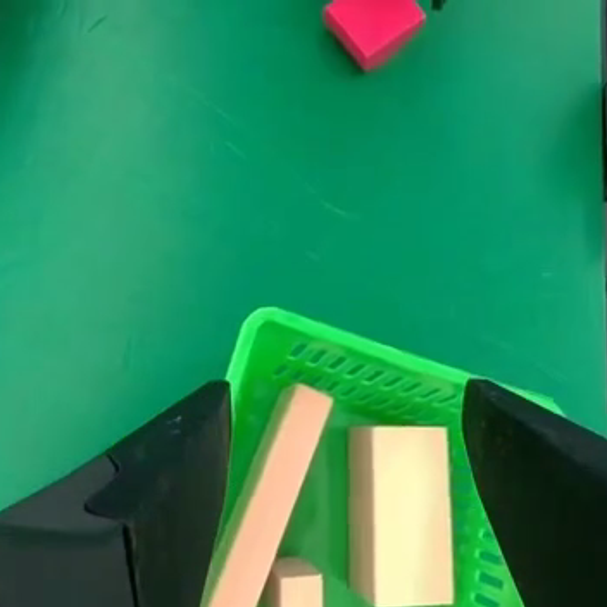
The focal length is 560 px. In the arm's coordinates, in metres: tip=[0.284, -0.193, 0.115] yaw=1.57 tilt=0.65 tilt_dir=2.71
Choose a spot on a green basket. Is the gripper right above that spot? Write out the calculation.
Green basket: pixel (309, 337)
Spot straight below the gripper: (253, 428)
Error right in the image ≈ 0.010 m
Error up in the image ≈ 0.025 m
Image right, in the arm's axes = (cos(yaw), sin(yaw)) = (cos(1.57), sin(1.57)) = (0.001, 1.000)
Image up, in the arm's axes = (-sin(yaw), cos(yaw)) = (-1.000, 0.001)
Move = error right × image right + error up × image up = 0.010 × (0.001, 1.000) + 0.025 × (-1.000, 0.001) = (-0.025, 0.010) m
Target = tip + move = (0.284, -0.193) + (-0.025, 0.010) = (0.259, -0.183) m
Length of the move = √((-0.025)² + 0.010²) = 0.027 m
Lined up (within 0.02 m)? 0.027 ≥ 0.02, so no
